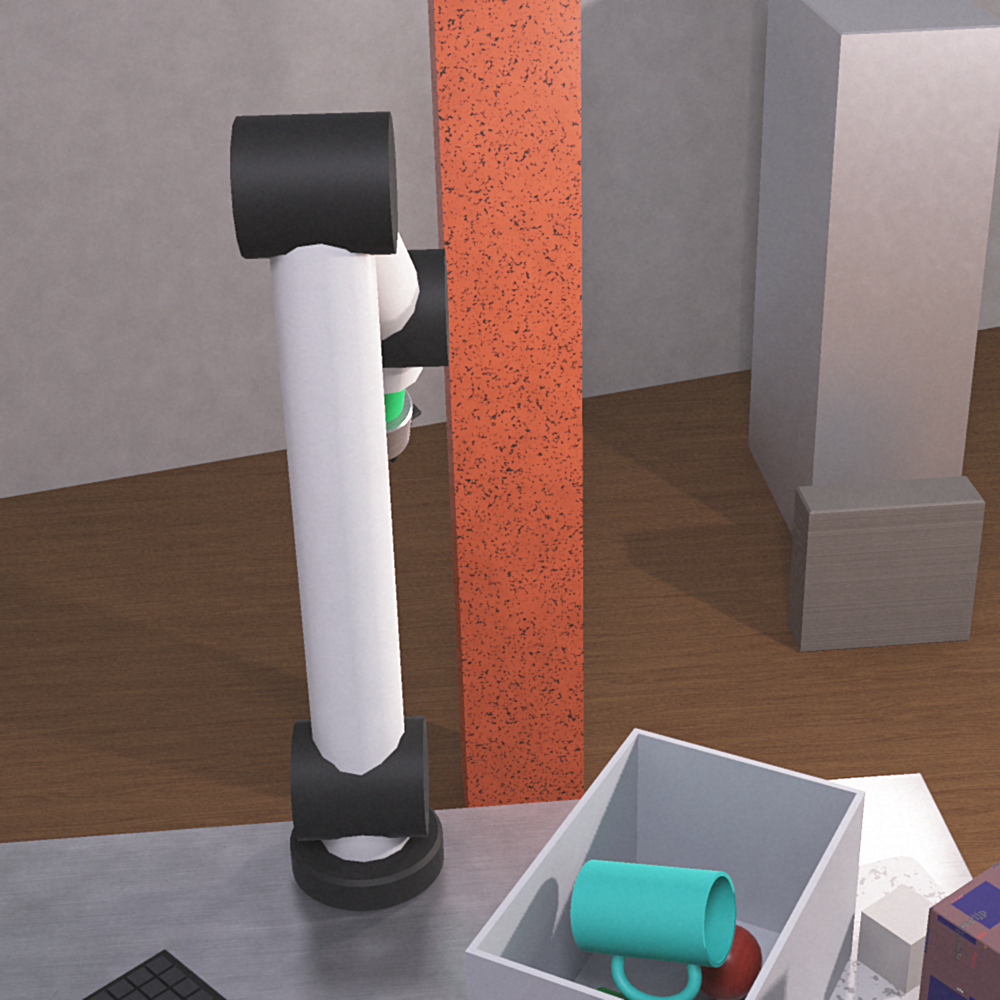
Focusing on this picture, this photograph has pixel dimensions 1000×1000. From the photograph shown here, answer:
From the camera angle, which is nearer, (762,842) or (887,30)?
(762,842)

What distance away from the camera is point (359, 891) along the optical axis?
1511 millimetres

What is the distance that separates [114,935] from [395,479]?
97.51 inches

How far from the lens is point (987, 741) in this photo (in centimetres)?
300.7

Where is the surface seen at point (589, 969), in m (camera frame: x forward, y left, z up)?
(1.450, -0.075, -0.391)

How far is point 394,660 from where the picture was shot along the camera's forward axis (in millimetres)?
1467

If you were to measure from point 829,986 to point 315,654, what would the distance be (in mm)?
498

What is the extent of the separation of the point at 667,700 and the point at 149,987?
1.815 meters

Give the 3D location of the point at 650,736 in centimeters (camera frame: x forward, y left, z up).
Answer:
(145.6, -12.6, -19.8)

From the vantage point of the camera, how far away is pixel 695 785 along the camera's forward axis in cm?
145.5

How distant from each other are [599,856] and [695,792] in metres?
0.098

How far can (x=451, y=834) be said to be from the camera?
1617mm

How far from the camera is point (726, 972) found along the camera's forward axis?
138.0cm

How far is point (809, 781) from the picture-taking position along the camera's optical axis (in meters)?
1.398

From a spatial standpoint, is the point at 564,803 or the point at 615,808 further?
the point at 564,803

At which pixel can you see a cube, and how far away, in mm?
(895,937), 1408 mm

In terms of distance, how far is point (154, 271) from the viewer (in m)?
3.804

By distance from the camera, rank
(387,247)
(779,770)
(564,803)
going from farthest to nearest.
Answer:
1. (564,803)
2. (779,770)
3. (387,247)
